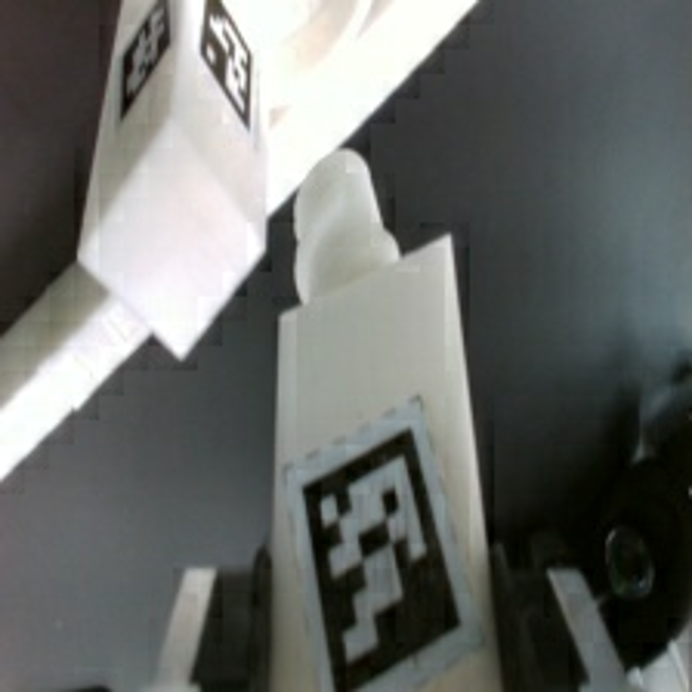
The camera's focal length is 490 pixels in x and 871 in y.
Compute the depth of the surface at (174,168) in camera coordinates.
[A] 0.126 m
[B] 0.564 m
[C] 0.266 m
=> [A]
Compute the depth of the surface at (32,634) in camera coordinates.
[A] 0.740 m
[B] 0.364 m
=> [B]
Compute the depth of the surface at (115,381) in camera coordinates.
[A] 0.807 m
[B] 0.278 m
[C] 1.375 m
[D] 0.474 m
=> [B]
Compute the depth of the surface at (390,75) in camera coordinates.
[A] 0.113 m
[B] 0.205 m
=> [B]
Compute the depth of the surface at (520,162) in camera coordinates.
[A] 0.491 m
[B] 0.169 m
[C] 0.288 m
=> [C]
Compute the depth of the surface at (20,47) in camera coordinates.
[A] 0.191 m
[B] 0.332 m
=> [A]
